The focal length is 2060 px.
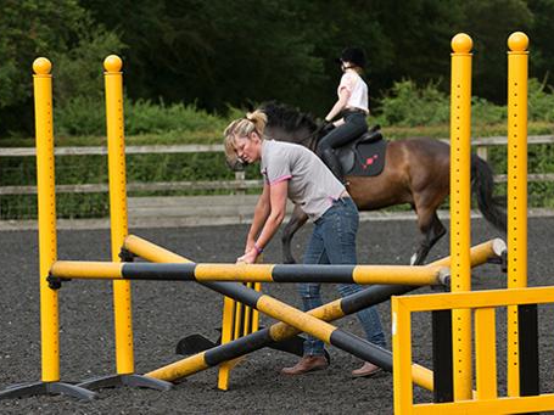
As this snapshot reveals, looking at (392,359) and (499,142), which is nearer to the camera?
(392,359)

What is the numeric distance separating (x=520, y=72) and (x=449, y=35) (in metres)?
57.9

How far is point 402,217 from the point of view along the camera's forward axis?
3101 cm

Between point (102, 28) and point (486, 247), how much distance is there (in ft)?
134

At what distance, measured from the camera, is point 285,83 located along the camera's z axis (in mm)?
60812

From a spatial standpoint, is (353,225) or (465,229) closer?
(465,229)

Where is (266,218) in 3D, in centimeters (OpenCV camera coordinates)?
(-6, 6, 1195)

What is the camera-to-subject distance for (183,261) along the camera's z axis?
38.0 ft

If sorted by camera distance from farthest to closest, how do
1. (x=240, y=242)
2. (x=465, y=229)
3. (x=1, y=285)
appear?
(x=240, y=242), (x=1, y=285), (x=465, y=229)

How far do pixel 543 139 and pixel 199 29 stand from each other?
95.2ft

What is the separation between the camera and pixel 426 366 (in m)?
12.7

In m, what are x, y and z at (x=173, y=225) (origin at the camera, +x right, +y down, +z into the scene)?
(-1.56, 0.27, 31.02)

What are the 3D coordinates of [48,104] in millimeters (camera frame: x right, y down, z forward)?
(-1273, -576, 11483)

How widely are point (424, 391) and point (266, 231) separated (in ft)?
4.23

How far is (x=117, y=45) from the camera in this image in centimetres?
4746

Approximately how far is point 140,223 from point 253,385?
19179mm

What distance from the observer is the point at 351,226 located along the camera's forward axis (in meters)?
12.1

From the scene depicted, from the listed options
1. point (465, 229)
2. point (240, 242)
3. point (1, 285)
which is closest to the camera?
point (465, 229)

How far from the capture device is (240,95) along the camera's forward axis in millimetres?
61307

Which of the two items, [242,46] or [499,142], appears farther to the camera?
[242,46]

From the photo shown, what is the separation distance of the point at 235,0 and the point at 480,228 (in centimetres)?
3042

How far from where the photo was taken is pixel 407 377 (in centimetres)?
902

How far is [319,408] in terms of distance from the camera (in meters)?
10.9
